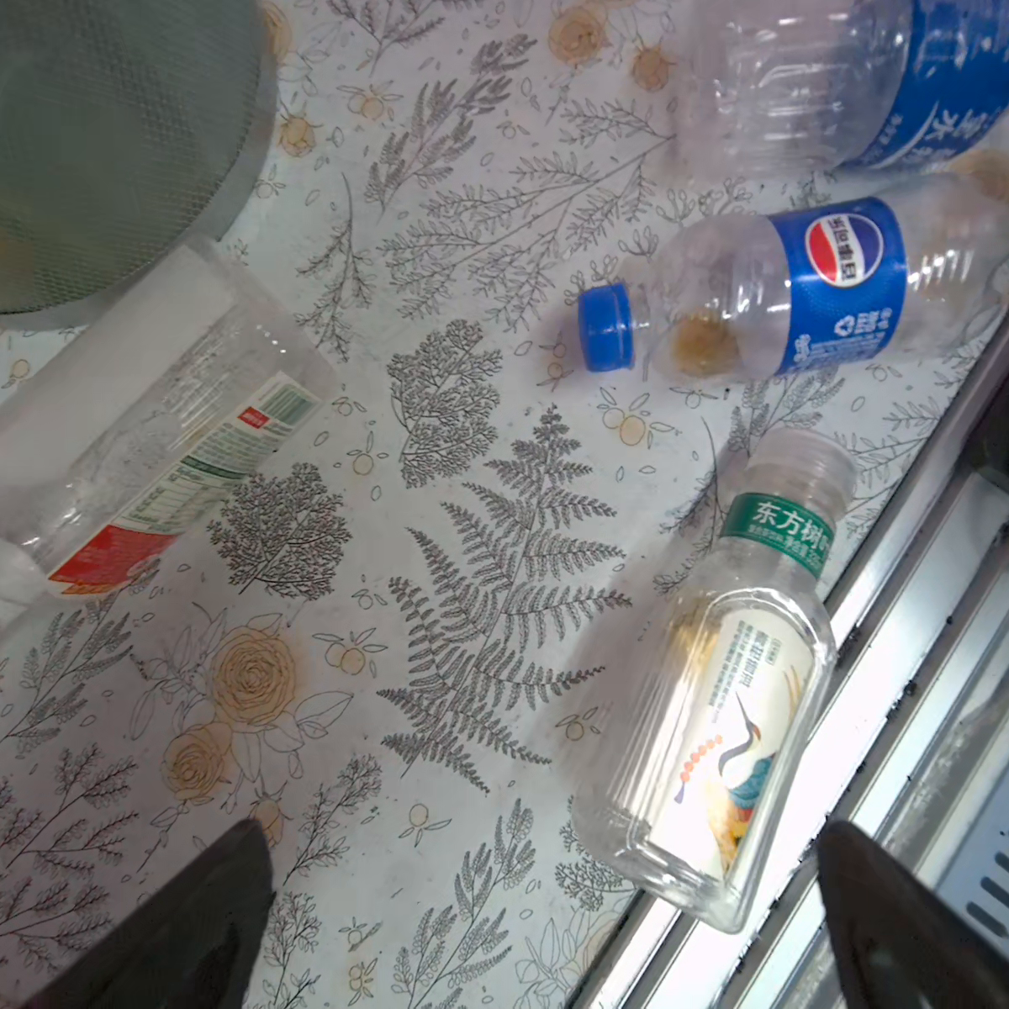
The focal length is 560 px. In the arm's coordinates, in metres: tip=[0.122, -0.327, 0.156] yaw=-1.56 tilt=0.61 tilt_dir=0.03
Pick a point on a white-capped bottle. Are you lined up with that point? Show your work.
White-capped bottle: pixel (126, 439)
Spot straight below the gripper: (557, 703)
Error right in the image: about -0.153 m
Error up in the image: about 0.093 m
Image right, in the arm's axes = (cos(yaw), sin(yaw)) = (cos(-1.56), sin(-1.56)) = (0.011, -1.000)
Image up, in the arm's axes = (-sin(yaw), cos(yaw)) = (1.000, 0.011)
Move = error right * image right + error up * image up = -0.153 * (0.011, -1.000) + 0.093 * (1.000, 0.011) = (0.091, 0.154) m
New position = tip + move = (0.122, -0.327) + (0.091, 0.154) = (0.213, -0.173) m
Distance to move = sqrt(0.091^2 + 0.154^2) = 0.179 m
Lined up (within 0.02 m)? 0.179 >= 0.02, so no
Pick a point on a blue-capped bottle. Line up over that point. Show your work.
Blue-capped bottle: pixel (866, 278)
Spot straight below the gripper: (557, 703)
Error right in the image: about 0.113 m
Error up in the image: about 0.147 m
Image right, in the arm's axes = (cos(yaw), sin(yaw)) = (cos(-1.56), sin(-1.56)) = (0.011, -1.000)
Image up, in the arm's axes = (-sin(yaw), cos(yaw)) = (1.000, 0.011)
Move = error right * image right + error up * image up = 0.113 * (0.011, -1.000) + 0.147 * (1.000, 0.011) = (0.148, -0.111) m
New position = tip + move = (0.122, -0.327) + (0.148, -0.111) = (0.270, -0.438) m
Distance to move = sqrt(0.148^2 + (-0.111)^2) = 0.185 m
Lined up before moving (within 0.02 m)? 0.185 >= 0.02, so no
